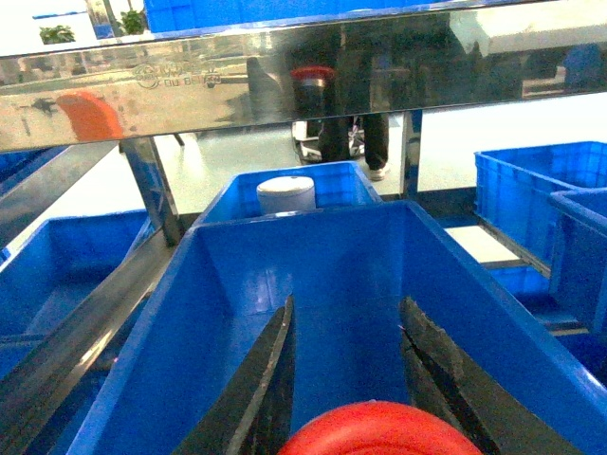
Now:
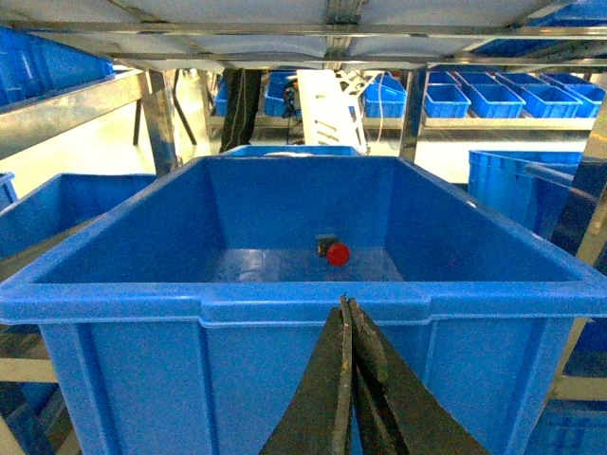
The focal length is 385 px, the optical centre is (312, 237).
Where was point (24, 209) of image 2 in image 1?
[16, 266]
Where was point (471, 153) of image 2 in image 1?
[478, 156]
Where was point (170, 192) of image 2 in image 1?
[169, 306]
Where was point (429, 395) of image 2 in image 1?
on the gripper
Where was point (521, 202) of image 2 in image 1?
[540, 219]
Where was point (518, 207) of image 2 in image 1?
[537, 223]
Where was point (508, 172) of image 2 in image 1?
[523, 185]
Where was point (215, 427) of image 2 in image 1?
out of view
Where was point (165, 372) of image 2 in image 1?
out of view
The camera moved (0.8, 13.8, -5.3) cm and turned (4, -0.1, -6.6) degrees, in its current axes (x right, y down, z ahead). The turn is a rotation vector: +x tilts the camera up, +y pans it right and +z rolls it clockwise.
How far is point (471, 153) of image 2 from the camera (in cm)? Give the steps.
Match in image 1: (478, 156)
Lens distortion: small
Corrected for the turn = (478, 156) rotated by (-4, 0.1, 6.6) degrees = (484, 203)
Parallax in y = 203 - 153 = 50 px
Pixels from centre = 203 - 237 = -34 px
Depth = (focal length × move down - pixels from centre × move ahead) / parallax = (385 × 13.8 - (-34) × (-5.3)) / 50 = (5313 - 180.2) / 50 = 5132.8 / 50 = 102.7 cm
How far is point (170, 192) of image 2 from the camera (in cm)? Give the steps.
Match in image 1: (169, 306)
Lens distortion: small
Corrected for the turn = (169, 306) rotated by (-4, 0.1, 6.6) degrees = (159, 317)
Parallax in y = 317 - 192 = 125 px
Pixels from centre = 317 - 237 = 80 px
Depth = (focal length × move down - pixels from centre × move ahead) / parallax = (385 × 13.8 - 80 × (-5.3)) / 125 = (5313 - (-424)) / 125 = 5737 / 125 = 45.9 cm
